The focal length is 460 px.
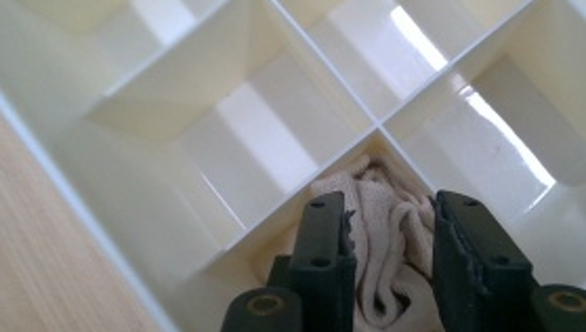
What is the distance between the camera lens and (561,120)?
0.522 feet

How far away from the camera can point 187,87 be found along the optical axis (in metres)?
0.164

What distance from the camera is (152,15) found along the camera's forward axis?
0.645ft

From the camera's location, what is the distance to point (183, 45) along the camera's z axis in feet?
0.469

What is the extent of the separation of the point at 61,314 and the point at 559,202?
0.196 meters

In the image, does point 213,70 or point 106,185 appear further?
point 213,70

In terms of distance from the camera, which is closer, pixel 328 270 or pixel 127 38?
pixel 328 270

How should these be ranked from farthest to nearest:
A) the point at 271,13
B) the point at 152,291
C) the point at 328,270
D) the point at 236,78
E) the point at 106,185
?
the point at 236,78, the point at 271,13, the point at 106,185, the point at 152,291, the point at 328,270

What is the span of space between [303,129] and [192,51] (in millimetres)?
51

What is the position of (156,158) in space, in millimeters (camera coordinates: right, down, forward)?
(-49, -2, 175)

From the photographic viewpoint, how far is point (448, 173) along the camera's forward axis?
0.539 feet

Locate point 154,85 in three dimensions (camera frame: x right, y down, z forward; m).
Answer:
(-0.042, -0.025, 0.150)

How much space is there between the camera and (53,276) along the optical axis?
0.192m

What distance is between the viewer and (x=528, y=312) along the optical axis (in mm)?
63

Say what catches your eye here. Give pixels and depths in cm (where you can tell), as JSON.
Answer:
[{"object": "tray", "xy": [169, 112], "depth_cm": 16.9}, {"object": "crumpled beige cloth", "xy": [391, 255]}]

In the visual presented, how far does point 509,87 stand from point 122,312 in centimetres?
17.2

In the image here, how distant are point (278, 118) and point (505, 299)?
127 mm

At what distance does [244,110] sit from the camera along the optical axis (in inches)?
7.23
